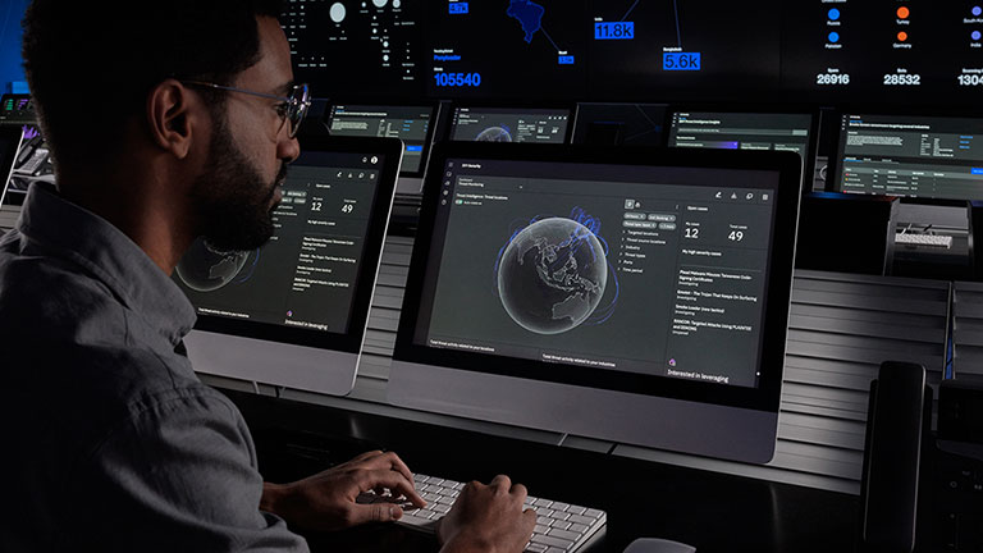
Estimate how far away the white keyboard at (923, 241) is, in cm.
269.5
